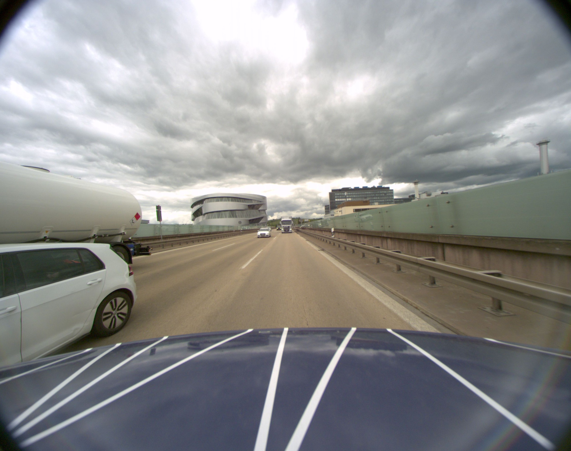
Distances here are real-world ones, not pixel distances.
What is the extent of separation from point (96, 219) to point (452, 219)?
1024 cm

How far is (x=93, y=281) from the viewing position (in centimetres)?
287

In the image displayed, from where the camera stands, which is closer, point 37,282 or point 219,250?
point 37,282

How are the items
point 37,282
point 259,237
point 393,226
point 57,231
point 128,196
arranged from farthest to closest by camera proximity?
point 259,237 > point 128,196 > point 393,226 > point 57,231 > point 37,282

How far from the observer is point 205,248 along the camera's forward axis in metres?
16.6

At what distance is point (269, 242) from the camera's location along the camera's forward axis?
21.2 metres

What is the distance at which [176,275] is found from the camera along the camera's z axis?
7396 millimetres

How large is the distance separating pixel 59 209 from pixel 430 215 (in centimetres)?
1011

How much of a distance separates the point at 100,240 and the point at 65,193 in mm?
1706

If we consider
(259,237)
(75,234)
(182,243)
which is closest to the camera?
(75,234)

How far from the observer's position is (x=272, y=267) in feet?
26.8

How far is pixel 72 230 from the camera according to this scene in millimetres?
5777

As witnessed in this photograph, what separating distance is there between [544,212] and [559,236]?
392 mm

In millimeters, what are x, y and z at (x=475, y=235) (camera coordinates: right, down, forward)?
(4101, 170, 4343)

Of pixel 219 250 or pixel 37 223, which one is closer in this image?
pixel 37 223

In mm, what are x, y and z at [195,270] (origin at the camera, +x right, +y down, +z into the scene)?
(-3720, 1751, 8147)

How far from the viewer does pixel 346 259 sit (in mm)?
9109

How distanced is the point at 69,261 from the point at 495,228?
279 inches

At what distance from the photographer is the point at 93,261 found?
301cm

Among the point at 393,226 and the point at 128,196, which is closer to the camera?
the point at 393,226

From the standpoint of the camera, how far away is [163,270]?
8.35 metres

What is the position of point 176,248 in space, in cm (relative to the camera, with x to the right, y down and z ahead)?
(-945, 176, 1724)

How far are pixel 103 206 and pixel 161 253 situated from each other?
28.3ft
